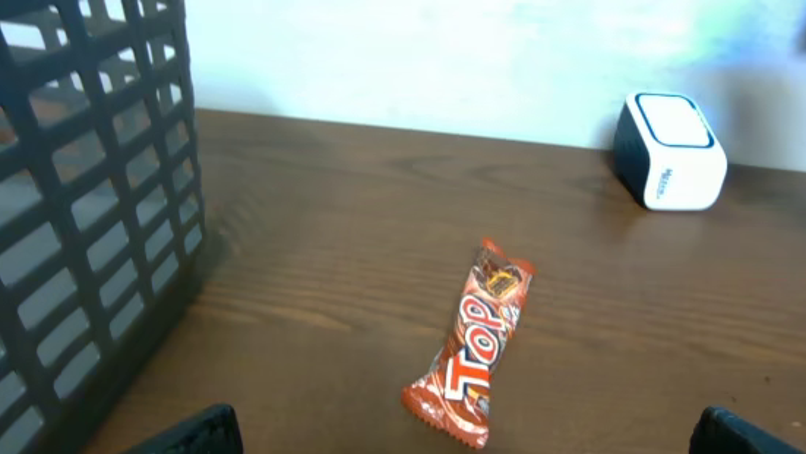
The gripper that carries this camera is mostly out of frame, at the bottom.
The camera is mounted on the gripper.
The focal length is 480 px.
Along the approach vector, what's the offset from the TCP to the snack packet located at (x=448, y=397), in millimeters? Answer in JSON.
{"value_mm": 137}
